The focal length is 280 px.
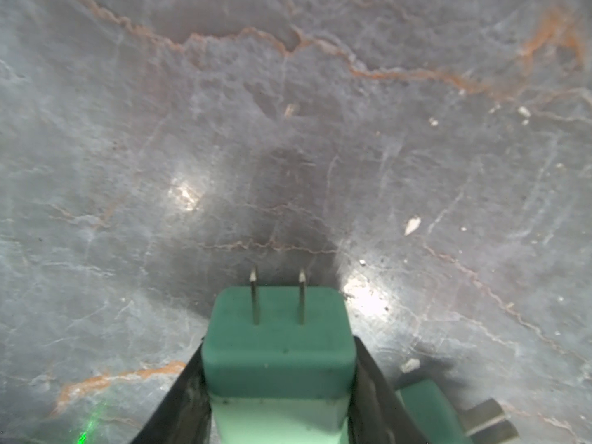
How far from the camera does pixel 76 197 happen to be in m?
0.086

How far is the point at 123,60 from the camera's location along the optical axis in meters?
0.072

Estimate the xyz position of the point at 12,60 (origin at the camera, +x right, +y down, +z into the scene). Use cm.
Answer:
(-8.0, -4.3, 7.0)

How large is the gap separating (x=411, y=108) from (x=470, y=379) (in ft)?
0.355

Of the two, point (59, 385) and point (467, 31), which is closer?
point (467, 31)

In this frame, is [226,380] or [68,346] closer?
[226,380]

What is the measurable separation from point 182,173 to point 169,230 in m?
0.020

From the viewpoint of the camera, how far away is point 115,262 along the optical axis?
0.095 m

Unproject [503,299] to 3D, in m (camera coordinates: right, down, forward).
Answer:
(0.075, 0.026, 0.109)

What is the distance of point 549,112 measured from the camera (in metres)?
0.083

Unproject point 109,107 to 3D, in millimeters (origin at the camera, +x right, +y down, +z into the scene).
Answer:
(-55, -31, 76)

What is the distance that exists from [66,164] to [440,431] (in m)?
0.152

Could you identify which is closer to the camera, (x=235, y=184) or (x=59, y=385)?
(x=235, y=184)

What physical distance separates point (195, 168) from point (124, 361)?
0.087 m

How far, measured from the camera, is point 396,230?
0.096 meters

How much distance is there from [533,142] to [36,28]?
0.470 feet

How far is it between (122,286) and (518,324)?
0.149 metres

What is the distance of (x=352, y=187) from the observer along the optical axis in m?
0.089

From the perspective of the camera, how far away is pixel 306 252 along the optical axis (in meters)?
0.097

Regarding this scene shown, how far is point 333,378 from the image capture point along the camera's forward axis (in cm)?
7.5

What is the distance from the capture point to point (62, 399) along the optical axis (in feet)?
0.395
